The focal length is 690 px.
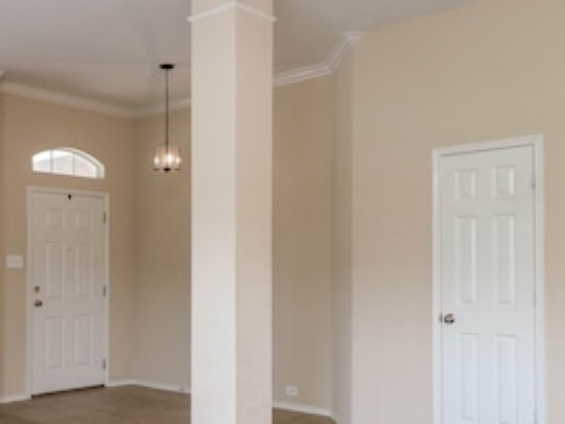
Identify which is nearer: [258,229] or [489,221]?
[258,229]

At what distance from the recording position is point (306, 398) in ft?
20.1

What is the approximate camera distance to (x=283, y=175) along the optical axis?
6494mm

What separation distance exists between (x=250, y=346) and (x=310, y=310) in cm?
233

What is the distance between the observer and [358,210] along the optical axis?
5387mm

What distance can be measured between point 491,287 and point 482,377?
607 mm

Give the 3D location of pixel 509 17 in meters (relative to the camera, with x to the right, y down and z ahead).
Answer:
(1.46, -1.24, 4.82)

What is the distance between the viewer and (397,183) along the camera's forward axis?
5.21 metres

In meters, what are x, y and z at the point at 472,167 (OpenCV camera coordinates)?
(1.28, -0.29, 4.93)

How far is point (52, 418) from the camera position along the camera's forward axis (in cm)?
571

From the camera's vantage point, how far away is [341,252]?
569cm

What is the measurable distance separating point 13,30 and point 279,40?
2028mm

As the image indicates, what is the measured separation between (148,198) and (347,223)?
3.01 meters

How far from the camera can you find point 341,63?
19.2ft

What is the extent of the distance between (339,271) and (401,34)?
1.88 m

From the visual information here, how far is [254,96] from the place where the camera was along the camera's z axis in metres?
4.10

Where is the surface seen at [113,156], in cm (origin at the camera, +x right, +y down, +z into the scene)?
(-191, -61, 767)

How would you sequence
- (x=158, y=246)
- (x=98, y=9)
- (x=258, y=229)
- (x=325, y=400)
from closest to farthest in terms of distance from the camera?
(x=258, y=229) < (x=98, y=9) < (x=325, y=400) < (x=158, y=246)

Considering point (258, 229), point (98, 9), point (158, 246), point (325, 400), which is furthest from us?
point (158, 246)

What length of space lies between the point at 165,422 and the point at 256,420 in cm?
197

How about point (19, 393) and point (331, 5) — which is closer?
point (331, 5)

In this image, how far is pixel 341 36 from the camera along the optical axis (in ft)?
18.0

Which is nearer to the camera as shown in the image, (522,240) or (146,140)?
(522,240)
